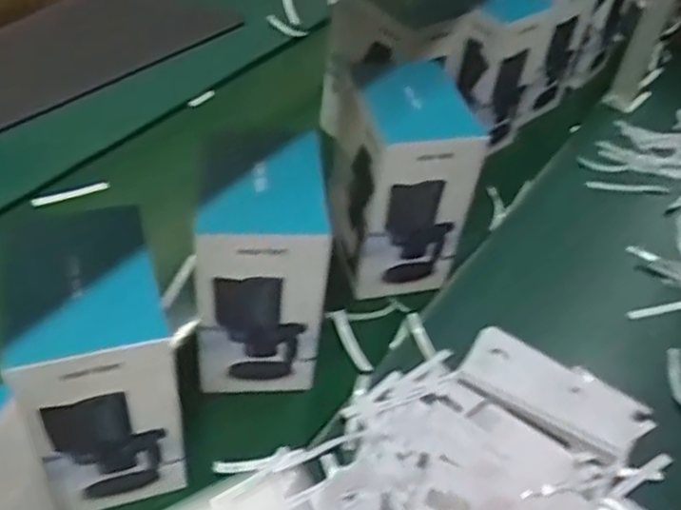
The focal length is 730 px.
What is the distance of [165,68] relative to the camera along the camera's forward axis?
1.165m

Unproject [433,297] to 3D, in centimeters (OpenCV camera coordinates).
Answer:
(12.7, 5.8, 99.4)

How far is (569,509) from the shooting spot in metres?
0.691

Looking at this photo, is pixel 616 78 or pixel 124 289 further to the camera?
pixel 616 78

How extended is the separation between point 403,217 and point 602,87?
63.0 centimetres

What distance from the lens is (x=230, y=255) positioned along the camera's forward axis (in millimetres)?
627

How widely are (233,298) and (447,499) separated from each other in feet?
0.918

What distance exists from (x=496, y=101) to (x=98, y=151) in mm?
559

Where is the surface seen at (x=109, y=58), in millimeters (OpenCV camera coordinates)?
(-367, -313, 1159)

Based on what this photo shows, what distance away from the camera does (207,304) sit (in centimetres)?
66.2

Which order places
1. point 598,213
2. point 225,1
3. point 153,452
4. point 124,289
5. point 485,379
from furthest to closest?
point 225,1 > point 598,213 > point 485,379 > point 153,452 > point 124,289

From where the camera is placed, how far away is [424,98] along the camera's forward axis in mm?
756

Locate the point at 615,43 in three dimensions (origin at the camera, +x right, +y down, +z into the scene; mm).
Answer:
(445, -342, 1177)

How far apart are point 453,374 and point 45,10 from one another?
36.08 inches

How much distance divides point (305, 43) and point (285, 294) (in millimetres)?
705

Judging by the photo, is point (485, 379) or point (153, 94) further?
point (153, 94)

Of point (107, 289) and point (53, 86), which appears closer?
point (107, 289)

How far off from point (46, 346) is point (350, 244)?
428 mm

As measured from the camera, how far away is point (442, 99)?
0.757 m

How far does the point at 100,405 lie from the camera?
563mm

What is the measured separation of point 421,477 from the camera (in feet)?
2.293

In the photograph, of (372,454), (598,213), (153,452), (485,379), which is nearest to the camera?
(153,452)

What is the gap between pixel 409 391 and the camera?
781 mm
